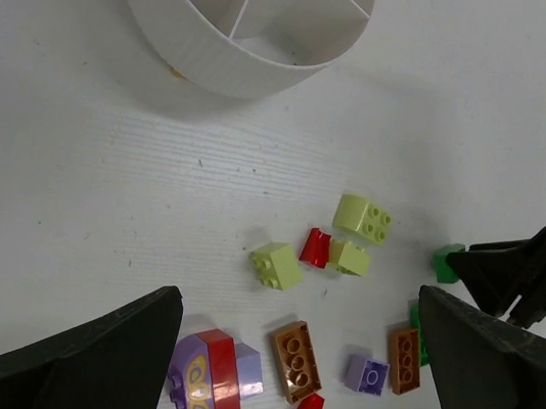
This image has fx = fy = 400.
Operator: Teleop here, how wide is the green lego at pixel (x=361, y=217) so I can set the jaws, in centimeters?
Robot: 3.1 cm
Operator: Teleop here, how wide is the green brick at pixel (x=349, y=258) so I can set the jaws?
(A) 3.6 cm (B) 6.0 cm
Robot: A
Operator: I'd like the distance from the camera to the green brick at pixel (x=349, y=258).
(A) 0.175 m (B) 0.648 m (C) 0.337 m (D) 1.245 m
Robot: C
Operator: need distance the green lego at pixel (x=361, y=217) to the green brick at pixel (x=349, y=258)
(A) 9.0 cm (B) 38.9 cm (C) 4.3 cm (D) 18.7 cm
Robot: C
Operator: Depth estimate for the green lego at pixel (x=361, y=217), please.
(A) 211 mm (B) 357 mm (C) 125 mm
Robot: B
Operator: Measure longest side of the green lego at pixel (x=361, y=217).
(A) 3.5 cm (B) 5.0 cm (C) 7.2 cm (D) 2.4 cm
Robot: B
